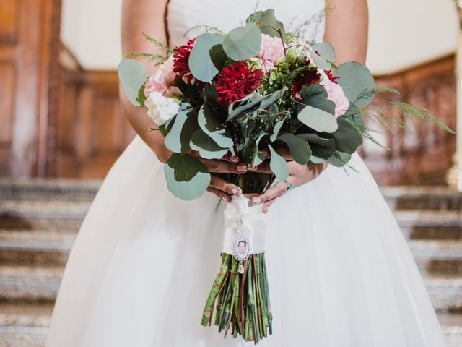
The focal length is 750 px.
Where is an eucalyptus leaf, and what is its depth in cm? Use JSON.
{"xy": [204, 56], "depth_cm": 106.0}
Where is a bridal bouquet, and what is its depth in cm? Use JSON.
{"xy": [248, 122], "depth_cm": 106.3}
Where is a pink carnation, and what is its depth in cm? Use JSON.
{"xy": [334, 94], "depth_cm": 108.3}
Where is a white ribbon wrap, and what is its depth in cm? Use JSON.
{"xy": [247, 224], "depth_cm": 113.9}
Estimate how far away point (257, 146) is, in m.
1.06
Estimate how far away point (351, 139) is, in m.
1.10
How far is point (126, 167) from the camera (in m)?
1.48
